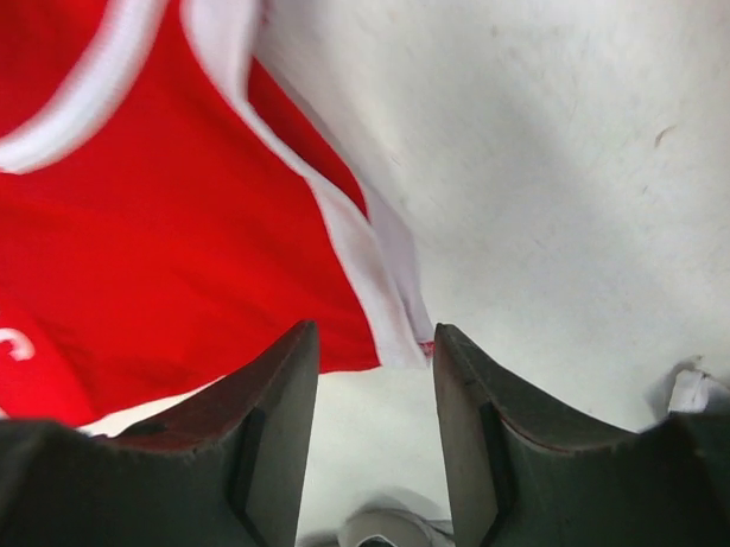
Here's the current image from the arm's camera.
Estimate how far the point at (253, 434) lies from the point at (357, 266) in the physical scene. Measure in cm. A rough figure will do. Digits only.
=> 12
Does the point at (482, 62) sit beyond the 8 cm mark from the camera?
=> Yes
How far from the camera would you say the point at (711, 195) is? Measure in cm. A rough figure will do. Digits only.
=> 17
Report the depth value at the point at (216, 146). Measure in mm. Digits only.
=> 164
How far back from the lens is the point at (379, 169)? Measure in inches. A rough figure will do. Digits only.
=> 7
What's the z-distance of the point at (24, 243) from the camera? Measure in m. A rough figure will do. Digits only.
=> 0.18
